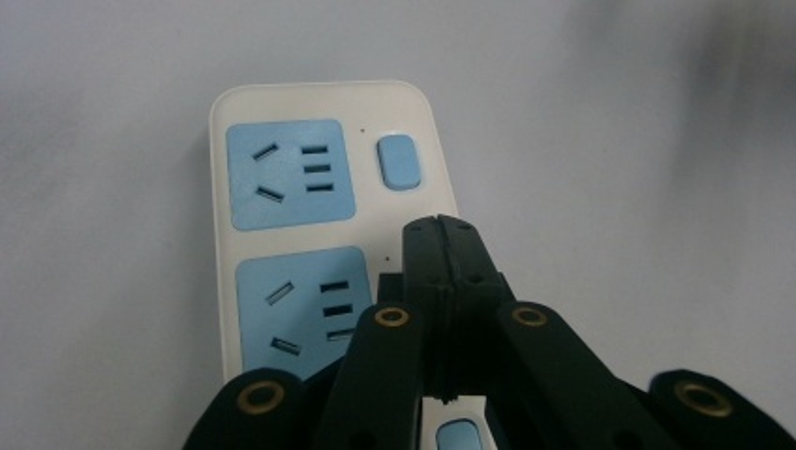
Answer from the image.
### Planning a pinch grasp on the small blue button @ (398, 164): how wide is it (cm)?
~1.1 cm.

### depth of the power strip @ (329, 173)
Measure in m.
~0.123 m.

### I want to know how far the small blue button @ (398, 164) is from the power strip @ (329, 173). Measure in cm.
~2.2 cm.

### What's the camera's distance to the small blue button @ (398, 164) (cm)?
~12.7 cm.

